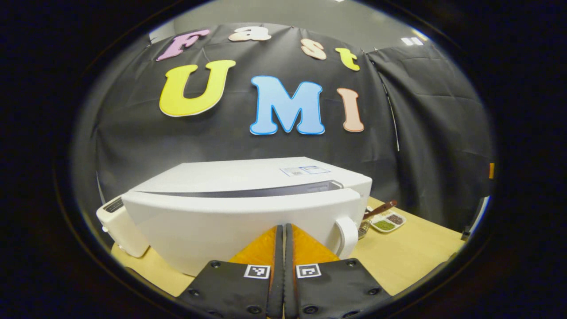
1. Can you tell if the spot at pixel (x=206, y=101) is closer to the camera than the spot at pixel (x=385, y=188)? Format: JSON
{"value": true}
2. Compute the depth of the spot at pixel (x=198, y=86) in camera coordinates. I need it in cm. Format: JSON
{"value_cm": 44.7}
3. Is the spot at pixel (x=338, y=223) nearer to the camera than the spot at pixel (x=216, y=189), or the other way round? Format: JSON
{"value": "spot at pixel (x=338, y=223)"}
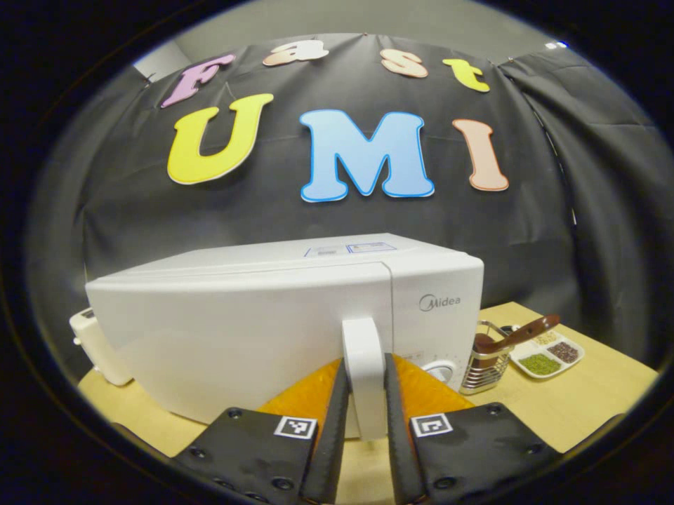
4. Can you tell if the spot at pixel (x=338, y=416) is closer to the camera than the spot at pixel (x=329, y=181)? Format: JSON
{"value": true}
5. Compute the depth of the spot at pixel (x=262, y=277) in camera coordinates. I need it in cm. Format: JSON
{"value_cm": 14.0}
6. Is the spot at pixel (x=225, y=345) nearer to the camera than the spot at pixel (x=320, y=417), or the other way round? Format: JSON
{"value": "spot at pixel (x=320, y=417)"}
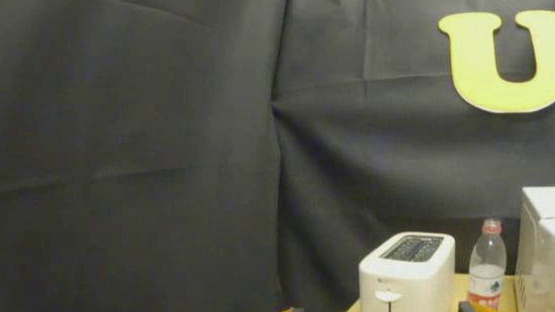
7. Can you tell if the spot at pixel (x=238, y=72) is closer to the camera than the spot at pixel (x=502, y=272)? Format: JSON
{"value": false}
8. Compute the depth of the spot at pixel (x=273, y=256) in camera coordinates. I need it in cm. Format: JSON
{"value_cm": 88.3}
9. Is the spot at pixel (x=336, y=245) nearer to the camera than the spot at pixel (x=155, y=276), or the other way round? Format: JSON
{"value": "spot at pixel (x=155, y=276)"}
